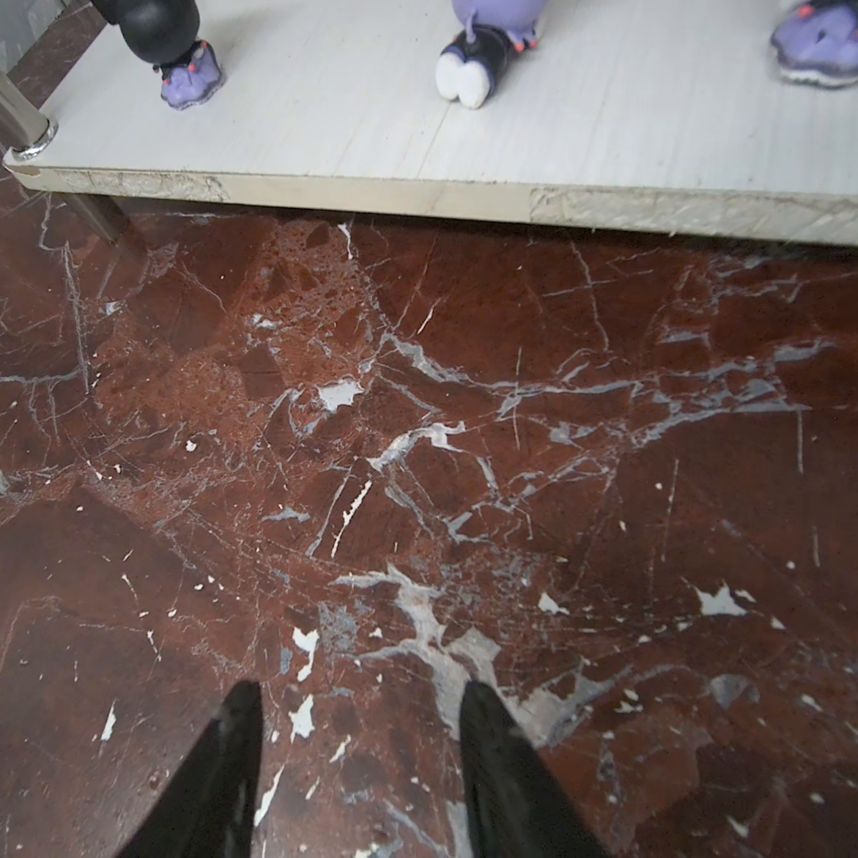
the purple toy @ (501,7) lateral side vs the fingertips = right
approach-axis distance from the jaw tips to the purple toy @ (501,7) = 15 cm
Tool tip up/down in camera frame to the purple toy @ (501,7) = up
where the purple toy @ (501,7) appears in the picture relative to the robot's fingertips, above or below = above
